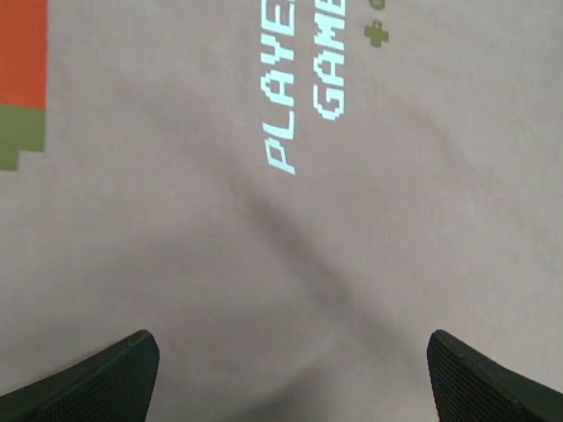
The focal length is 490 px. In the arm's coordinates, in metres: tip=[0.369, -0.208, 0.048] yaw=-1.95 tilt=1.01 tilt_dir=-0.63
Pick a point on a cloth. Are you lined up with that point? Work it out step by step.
Cloth: at (496, 185)
Spot straight below the gripper: (262, 340)
Error right in the picture ≈ 0.106 m
Error up in the picture ≈ 0.066 m
Picture right, in the arm's axes = (cos(yaw), sin(yaw)) = (cos(-1.95), sin(-1.95)) = (-0.370, -0.929)
Picture up, in the arm's axes = (-sin(yaw), cos(yaw)) = (0.929, -0.370)
Move = error right × picture right + error up × picture up = 0.106 × (-0.370, -0.929) + 0.066 × (0.929, -0.370) = (0.022, -0.123) m
Goal = tip + move = (0.369, -0.208) + (0.022, -0.123) = (0.391, -0.331) m
Length of the move = √(0.022² + (-0.123)²) = 0.125 m
Lined up (within 0.02 m)? 0.125 ≥ 0.02, so no
